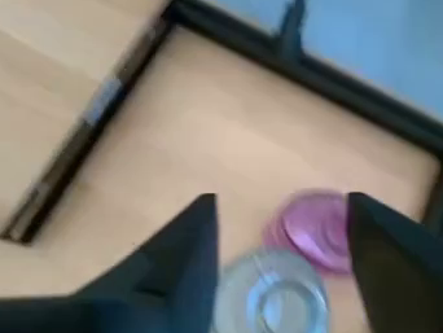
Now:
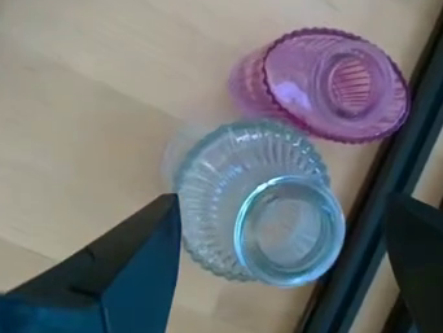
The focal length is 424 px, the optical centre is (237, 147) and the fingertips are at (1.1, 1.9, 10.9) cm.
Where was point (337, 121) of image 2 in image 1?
[335, 257]
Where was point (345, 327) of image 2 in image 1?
out of view
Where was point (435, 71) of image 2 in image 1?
[431, 229]
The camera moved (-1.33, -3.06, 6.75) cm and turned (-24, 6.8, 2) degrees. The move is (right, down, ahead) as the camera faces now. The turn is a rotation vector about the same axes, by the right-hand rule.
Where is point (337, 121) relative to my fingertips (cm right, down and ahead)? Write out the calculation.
Match in image 1: (335, 257)
Lens distortion: small
Without the rotation = (335, 257) rotated by (24, -6.8, -2) degrees = (282, 73)
Disparity in x = 282 - 337 = -55 px
Pixels from centre = 282 - 237 = 45 px
Depth = (focal length * move right - pixels from centre * move ahead) / disparity = (424 * (-1.33) - 45 * 6.75) / (-55) = (-563.92 - 303.75) / (-55) = -867.67 / (-55) = 15.8 cm
Right of the camera = (x - centre x) * depth / focal length = (337 - 237) * 15.8 / 424 = 3.7 cm
Down from the camera = (y - centre y) * depth / focal length = (121 - 147) * 15.8 / 424 = -1.0 cm
Offset = (right, down, depth) - fingertips = (3.7, -1.0, 15.8) - (1.1, 1.9, 10.9) = (2.6, -2.9, 4.9) cm
Would the fingertips close on that exact spot? no
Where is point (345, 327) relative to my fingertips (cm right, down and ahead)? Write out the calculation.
Match in image 1: out of view, so can't triangulate
Depth by eye ≈ 23.6 cm
Right of the camera = (x - centre x) * depth / focal length = (345 - 237) * 23.6 / 424 = 6.0 cm
Down from the camera = (y - centre y) * depth / focal length = (327 - 147) * 23.6 / 424 = 10.0 cm
Offset = (right, down, depth) - fingertips = (6.0, 10.0, 23.6) - (1.1, 1.9, 10.9) = (4.9, 8.1, 12.7) cm
Would the fingertips close on that exact spot? no
